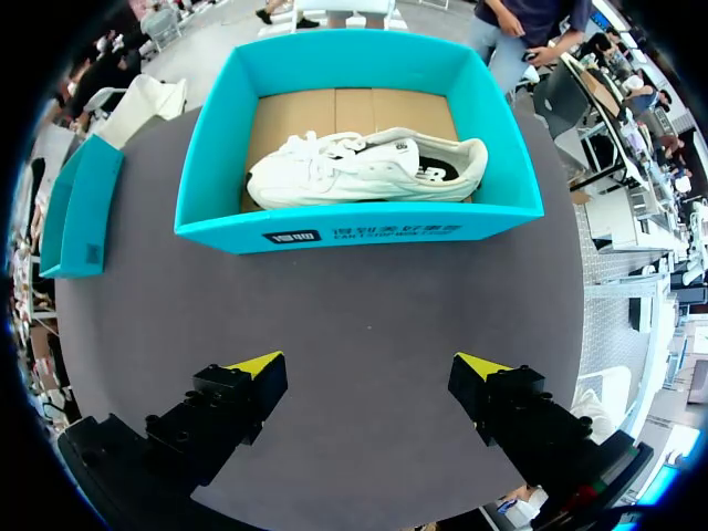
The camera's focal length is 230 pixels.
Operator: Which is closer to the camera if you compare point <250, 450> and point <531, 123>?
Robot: point <250, 450>
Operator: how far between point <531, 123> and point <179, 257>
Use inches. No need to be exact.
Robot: about 31 in
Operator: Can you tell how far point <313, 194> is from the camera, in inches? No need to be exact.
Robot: about 9 in
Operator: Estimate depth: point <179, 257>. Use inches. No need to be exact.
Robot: about 11 in
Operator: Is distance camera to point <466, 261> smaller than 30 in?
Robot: yes
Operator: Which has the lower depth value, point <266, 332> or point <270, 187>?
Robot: point <270, 187>
